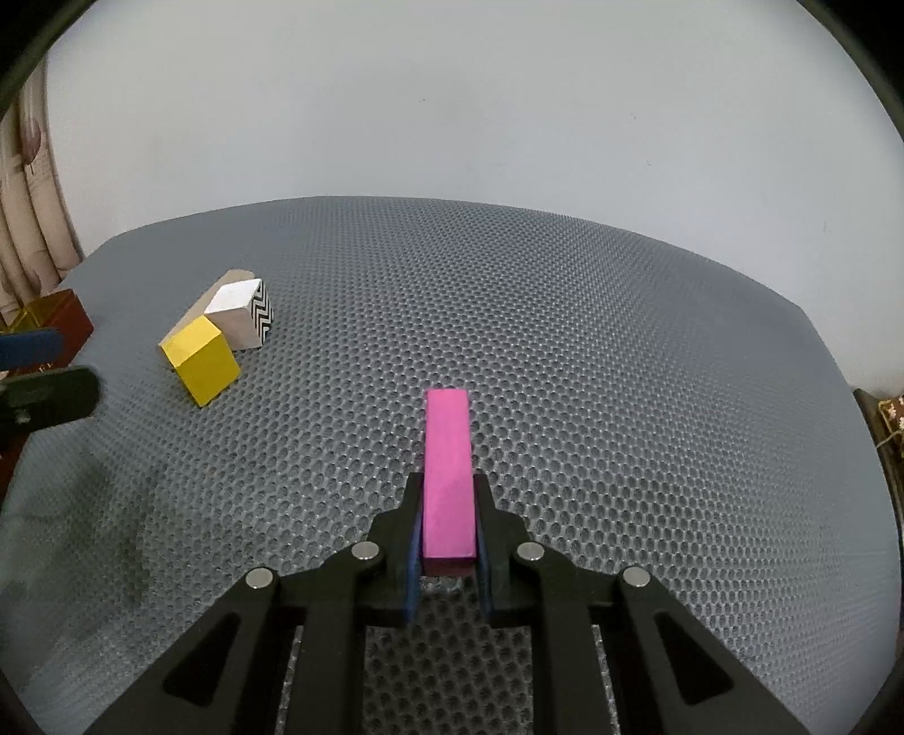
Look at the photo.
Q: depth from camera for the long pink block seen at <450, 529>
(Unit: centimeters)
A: Approximately 9.6 cm.
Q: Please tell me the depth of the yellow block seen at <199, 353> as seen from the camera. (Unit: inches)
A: Close to 6.6 in.
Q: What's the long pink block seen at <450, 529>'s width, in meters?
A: I'd put it at 0.016 m.
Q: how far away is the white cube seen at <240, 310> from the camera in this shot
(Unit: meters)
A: Around 0.191 m.
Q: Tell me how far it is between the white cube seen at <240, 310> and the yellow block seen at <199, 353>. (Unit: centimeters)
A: I get 4.1 cm.
